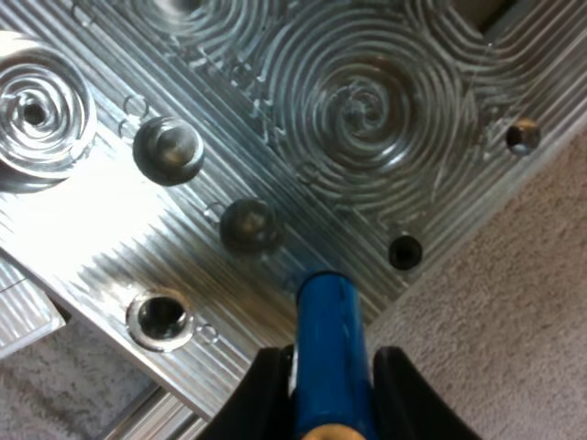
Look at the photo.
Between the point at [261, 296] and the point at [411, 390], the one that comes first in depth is the point at [411, 390].
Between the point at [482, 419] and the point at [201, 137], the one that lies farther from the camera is the point at [482, 419].
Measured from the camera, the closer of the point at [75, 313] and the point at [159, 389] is the point at [75, 313].
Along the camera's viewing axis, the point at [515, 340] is 240 millimeters out.
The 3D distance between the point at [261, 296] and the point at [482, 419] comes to 140 millimeters.
